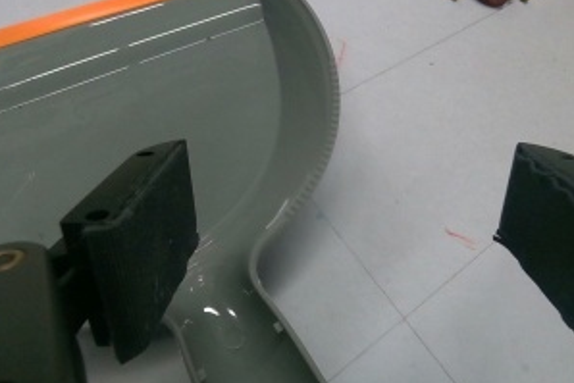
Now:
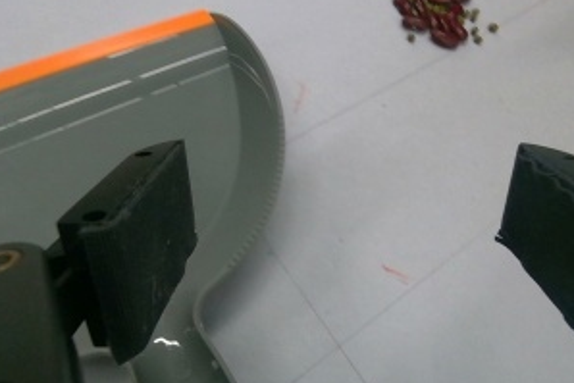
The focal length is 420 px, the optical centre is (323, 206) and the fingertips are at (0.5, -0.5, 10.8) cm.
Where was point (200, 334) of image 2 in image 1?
[258, 293]
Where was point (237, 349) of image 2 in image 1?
[297, 315]
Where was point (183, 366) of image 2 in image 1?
[237, 334]
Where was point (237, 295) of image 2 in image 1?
[288, 260]
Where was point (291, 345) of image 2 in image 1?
[351, 316]
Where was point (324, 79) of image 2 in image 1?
[366, 36]
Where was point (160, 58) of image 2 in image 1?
[188, 15]
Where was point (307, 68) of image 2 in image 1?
[347, 25]
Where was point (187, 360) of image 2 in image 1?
[241, 327]
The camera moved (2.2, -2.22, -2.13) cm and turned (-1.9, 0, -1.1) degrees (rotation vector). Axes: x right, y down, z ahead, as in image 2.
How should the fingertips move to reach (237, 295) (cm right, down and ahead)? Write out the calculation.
In image 1: (288, 260)
Lens distortion: small
Without the rotation = (288, 260) rotated by (1.9, 0, 1.1) degrees = (287, 245)
Disparity in x = 287 − 237 = 50 px
Pixels from centre = 287 − 323 = -36 px
Depth = (focal length × move right − pixels from centre × move ahead) ÷ disparity = (420 × 2.2 − (-36) × (-2.13)) ÷ 50 = (924 − 76.68) ÷ 50 = 847.32 ÷ 50 = 16.9 cm
Right of the camera = (x − centre x) × depth ÷ focal length = (237 − 323) × 16.9 ÷ 420 = -3.5 cm
Down from the camera = (y − centre y) × depth ÷ focal length = (295 − 206) × 16.9 ÷ 420 = 3.6 cm
From the fingertips = (right, down, depth) − fingertips = (-3.5, 3.6, 16.9) − (0.5, -0.5, 10.8) = (-4.0, 4.1, 6.1) cm
Between the fingers? no
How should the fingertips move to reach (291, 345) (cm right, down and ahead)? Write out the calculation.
In image 1: (351, 316)
Lens distortion: small
Without the rotation = (351, 316) rotated by (1.9, 0, 1.1) degrees = (349, 302)
Disparity in x = 349 − 291 = 58 px
Pixels from centre = 349 − 323 = 26 px
Depth = (focal length × move right − pixels from centre × move ahead) ÷ disparity = (420 × 2.2 − 26 × (-2.13)) ÷ 58 = (924 − (-55.38)) ÷ 58 = 979.38 ÷ 58 = 16.9 cm
Right of the camera = (x − centre x) × depth ÷ focal length = (291 − 323) × 16.9 ÷ 420 = -1.3 cm
Down from the camera = (y − centre y) × depth ÷ focal length = (345 − 206) × 16.9 ÷ 420 = 5.6 cm
From the fingertips = (right, down, depth) − fingertips = (-1.3, 5.6, 16.9) − (0.5, -0.5, 10.8) = (-1.8, 6.1, 6.1) cm
Between the fingers? no
